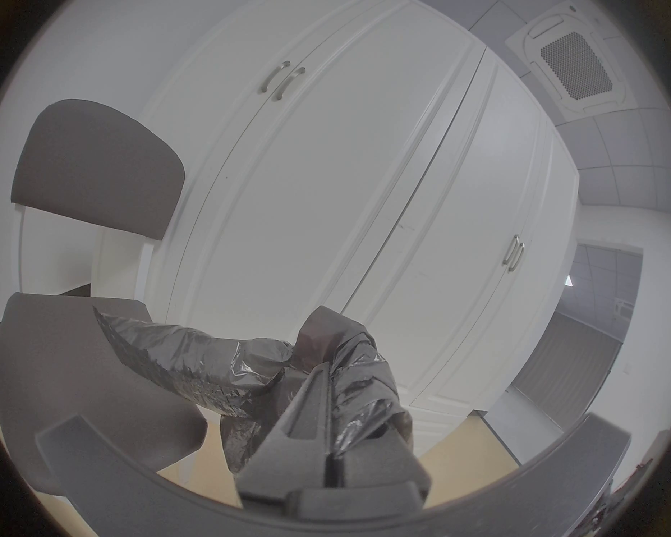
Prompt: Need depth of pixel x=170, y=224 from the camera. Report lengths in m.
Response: 0.351 m

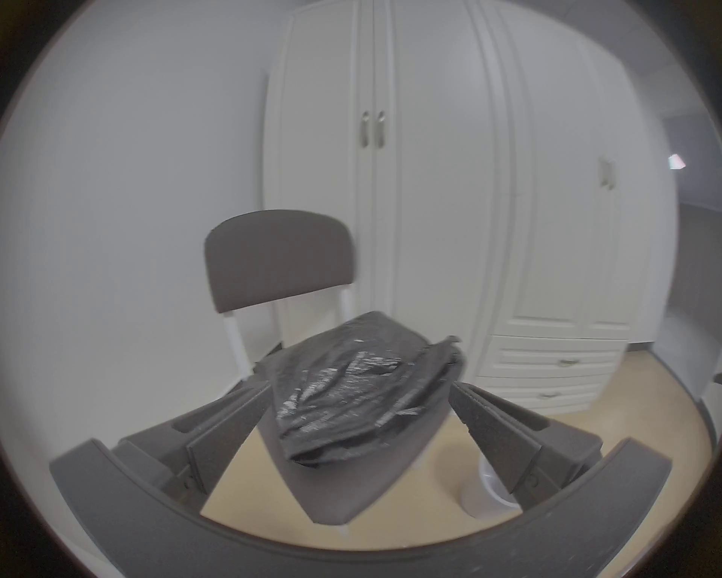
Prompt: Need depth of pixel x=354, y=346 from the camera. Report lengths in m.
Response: 0.420 m

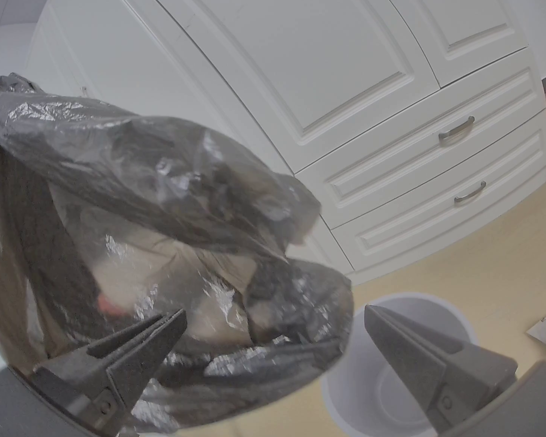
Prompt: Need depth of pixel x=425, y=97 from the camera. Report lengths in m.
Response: 0.306 m

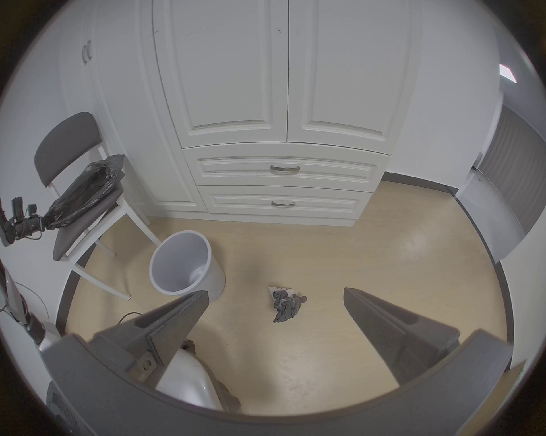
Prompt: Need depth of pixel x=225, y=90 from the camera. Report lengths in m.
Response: 0.335 m

